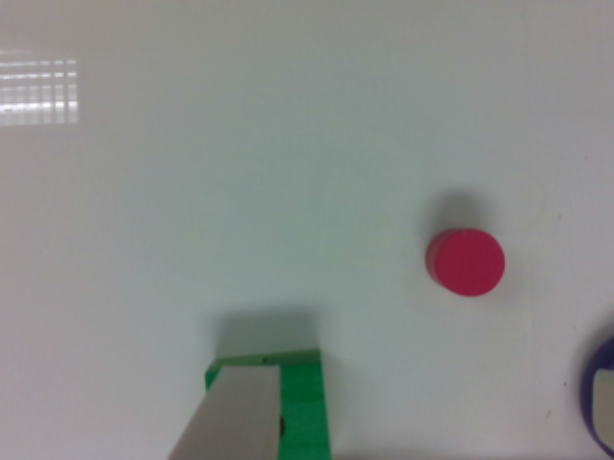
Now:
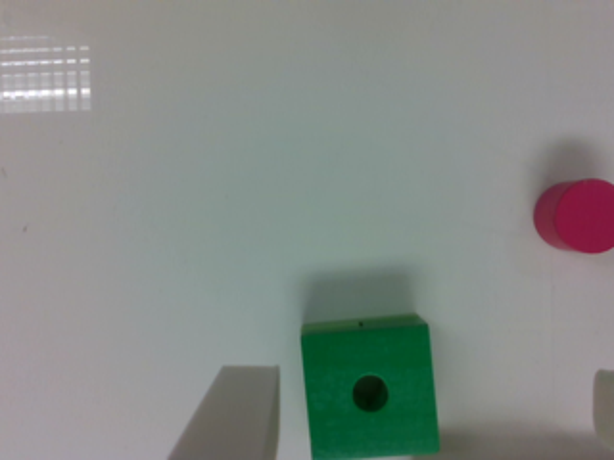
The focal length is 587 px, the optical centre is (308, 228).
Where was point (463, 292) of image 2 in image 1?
[362, 328]
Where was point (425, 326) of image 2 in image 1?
[318, 364]
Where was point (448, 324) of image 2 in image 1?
[348, 358]
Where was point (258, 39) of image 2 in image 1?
[171, 96]
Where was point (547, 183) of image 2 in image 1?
[437, 229]
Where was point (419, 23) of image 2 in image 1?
[319, 83]
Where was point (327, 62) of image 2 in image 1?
[235, 117]
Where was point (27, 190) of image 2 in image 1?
out of view
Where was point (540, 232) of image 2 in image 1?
[430, 274]
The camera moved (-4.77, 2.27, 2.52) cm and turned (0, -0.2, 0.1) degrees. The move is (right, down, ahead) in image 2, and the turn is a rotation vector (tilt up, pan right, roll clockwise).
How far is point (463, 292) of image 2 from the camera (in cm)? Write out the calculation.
Same point in image 1: (362, 328)
Lens distortion: small
With the camera's turn undone = (362, 328) rotated by (0, 0.2, -0.1) degrees = (364, 328)
Disparity in x = 364 − 463 = -99 px
Pixels from centre = 364 − 308 = 56 px
Depth = (focal length × move right − pixels from centre × move ahead) / disparity = (587 × (-4.77) − 56 × 2.52) / (-99) = (-2799.99 − 141.12) / (-99) = -2941.11 / (-99) = 29.7 cm
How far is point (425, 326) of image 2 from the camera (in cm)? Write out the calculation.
Same point in image 1: (318, 364)
Lens distortion: small
With the camera's turn undone = (318, 364) rotated by (0, 0.2, -0.1) degrees = (320, 364)
Disparity in x = 320 − 425 = -105 px
Pixels from centre = 320 − 308 = 12 px
Depth = (focal length × move right − pixels from centre × move ahead) / disparity = (587 × (-4.77) − 12 × 2.52) / (-105) = (-2799.99 − 30.24) / (-105) = -2830.23 / (-105) = 27.0 cm
